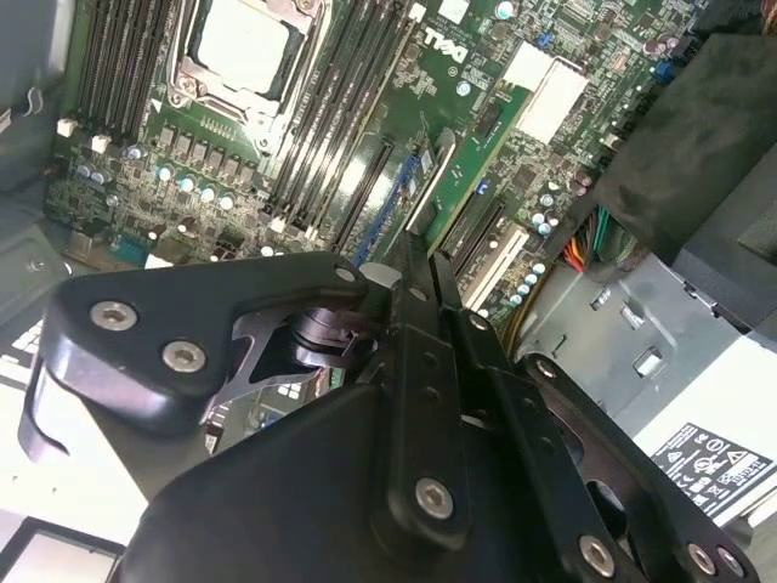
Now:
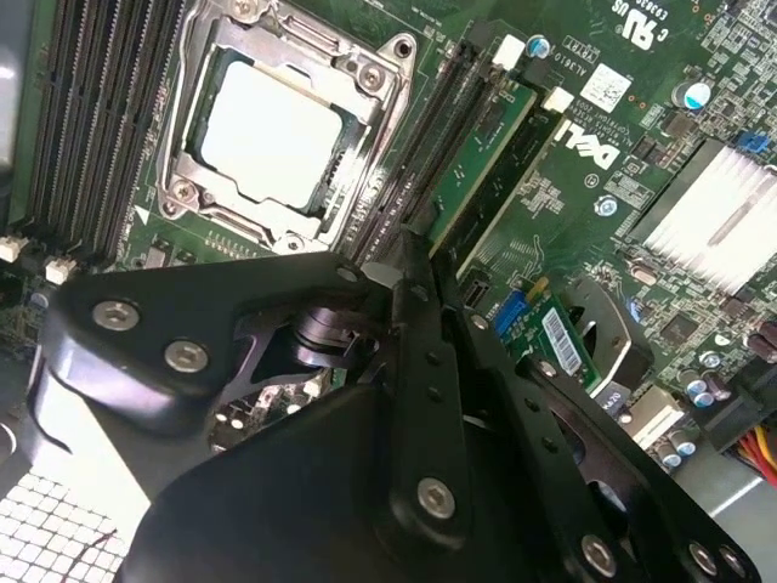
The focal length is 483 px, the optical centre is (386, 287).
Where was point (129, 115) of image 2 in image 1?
[148, 32]
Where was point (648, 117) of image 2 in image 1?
[482, 26]
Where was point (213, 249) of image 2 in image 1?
[206, 129]
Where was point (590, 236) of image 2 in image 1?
[456, 110]
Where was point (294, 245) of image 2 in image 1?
[261, 124]
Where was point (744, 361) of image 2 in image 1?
[570, 201]
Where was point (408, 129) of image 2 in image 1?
[332, 38]
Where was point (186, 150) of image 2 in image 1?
[187, 54]
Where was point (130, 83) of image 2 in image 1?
[149, 9]
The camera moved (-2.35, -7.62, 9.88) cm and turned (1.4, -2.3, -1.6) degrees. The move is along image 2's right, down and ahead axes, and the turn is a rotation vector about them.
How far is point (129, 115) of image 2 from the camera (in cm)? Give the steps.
Match in image 1: (148, 32)
Lens distortion: small
Corrected for the turn = (148, 32) rotated by (-1.4, 2.3, 1.6) degrees = (181, 45)
Disparity in y = 45 − 115 = -70 px
Pixels from centre = 45 − 287 = -242 px
Depth = (focal length × move down − pixels from centre × move ahead) / disparity = (483 × (-7.62) − (-242) × 9.88) / (-70) = (-3680.46 − (-2390.96)) / (-70) = -1289.5 / (-70) = 18.4 cm
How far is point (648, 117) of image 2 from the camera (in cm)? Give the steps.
Match in image 1: (482, 26)
Lens distortion: small
Corrected for the turn = (482, 26) rotated by (-1.4, 2.3, 1.6) degrees = (508, 42)
Disparity in x = 508 − 648 = -140 px
Pixels from centre = 508 − 386 = 122 px
Depth = (focal length × move right − pixels from centre × move ahead) / disparity = (483 × (-2.35) − 122 × 9.88) / (-140) = (-1135.05 − 1205.36) / (-140) = -2340.41 / (-140) = 16.7 cm
